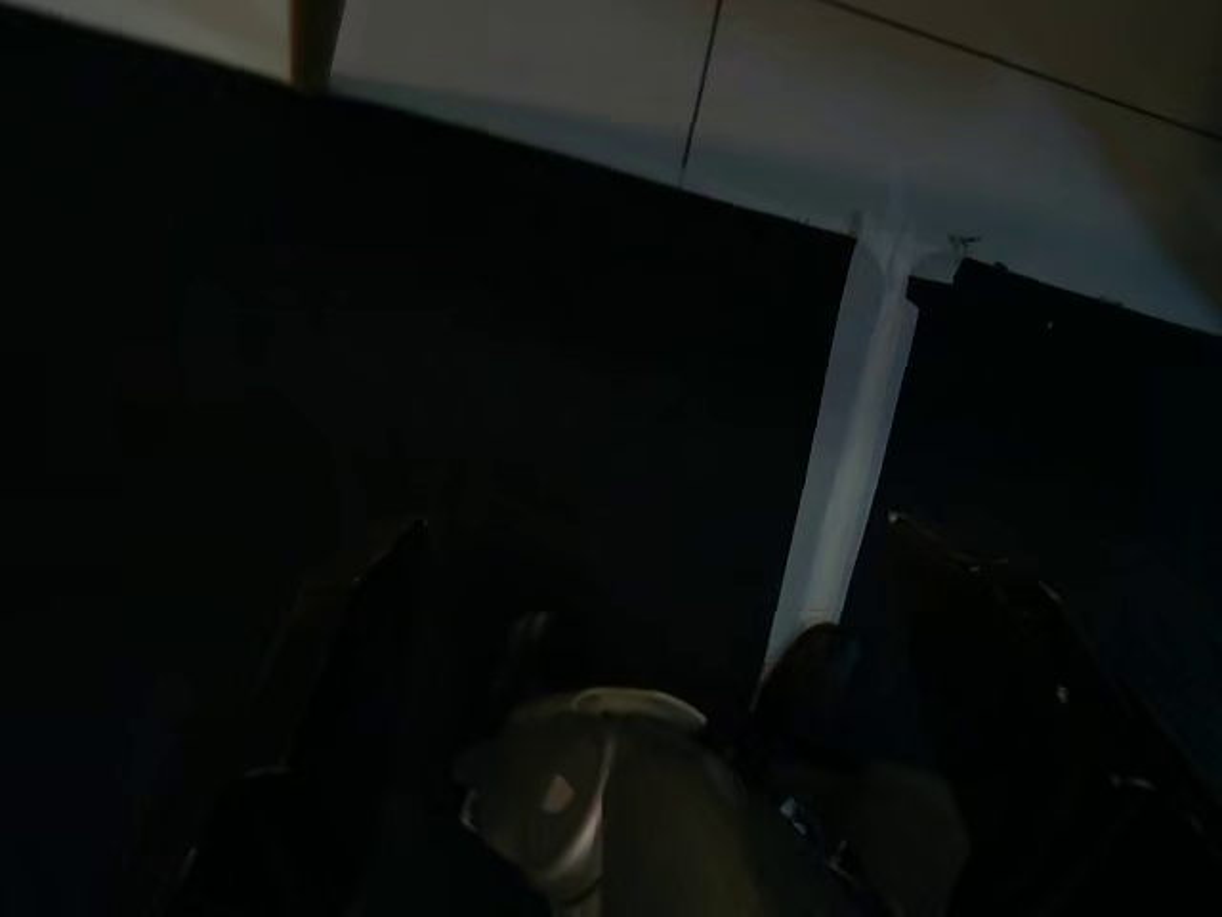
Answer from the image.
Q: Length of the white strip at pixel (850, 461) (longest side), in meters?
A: Roughly 0.38 m.
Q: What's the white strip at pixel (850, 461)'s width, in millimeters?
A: 69 mm, roughly.
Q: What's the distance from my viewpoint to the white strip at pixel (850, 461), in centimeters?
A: 69 cm from the camera.
